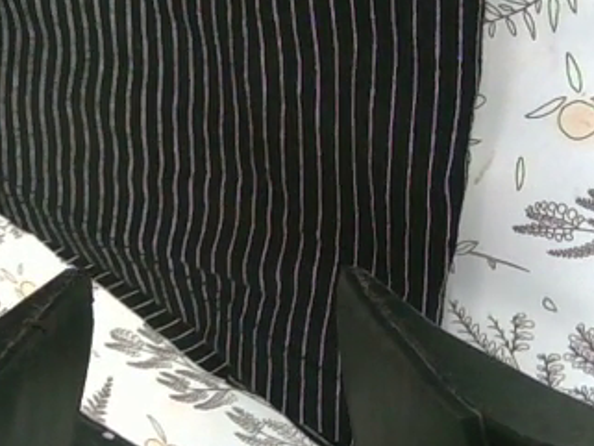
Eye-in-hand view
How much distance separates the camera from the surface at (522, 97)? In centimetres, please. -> 18.0 centimetres
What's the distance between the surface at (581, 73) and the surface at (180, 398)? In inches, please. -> 6.3 inches
